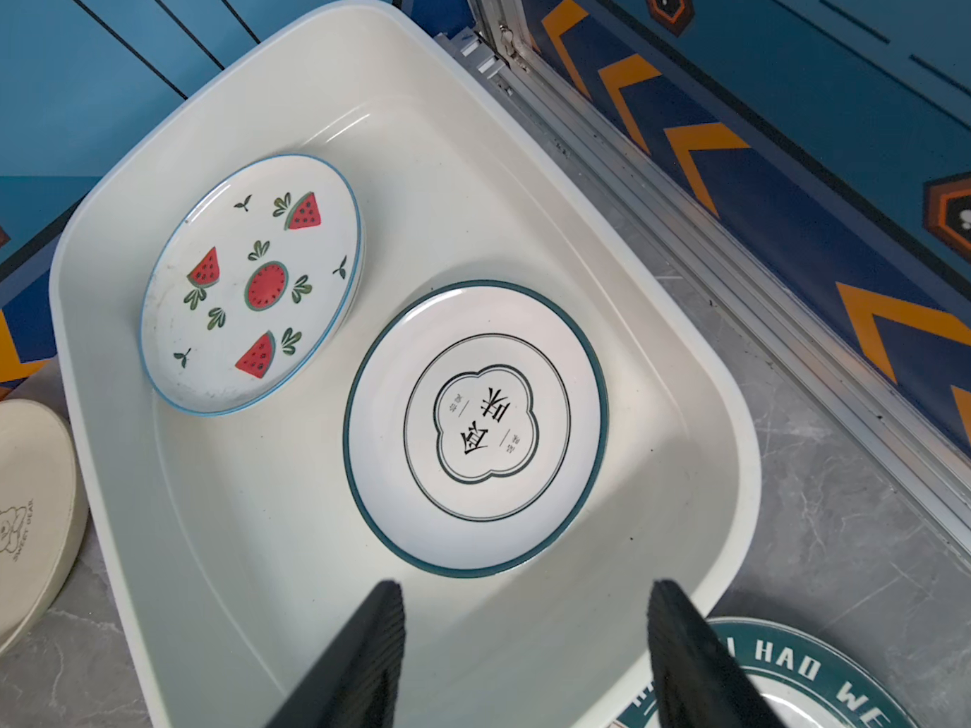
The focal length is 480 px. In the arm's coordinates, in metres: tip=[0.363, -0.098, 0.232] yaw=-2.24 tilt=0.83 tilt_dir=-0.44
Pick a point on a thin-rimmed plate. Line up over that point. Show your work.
Thin-rimmed plate: at (852, 727)
Spot straight below the gripper: (605, 540)
Error right in the image ≈ 0.117 m
Error up in the image ≈ -0.081 m
Image right, in the arm's axes = (cos(yaw), sin(yaw)) = (cos(-2.24), sin(-2.24)) = (-0.620, -0.784)
Image up, in the arm's axes = (-sin(yaw), cos(yaw)) = (0.784, -0.620)
Move = error right × image right + error up × image up = 0.117 × (-0.620, -0.784) + (-0.081) × (0.784, -0.620) = (-0.136, -0.042) m
Goal = tip + move = (0.363, -0.098) + (-0.136, -0.042) = (0.227, -0.140) m
Distance to move = √((-0.136)² + (-0.042)²) = 0.142 m
Already lined up (within 0.02 m)? 0.142 ≥ 0.02, so no
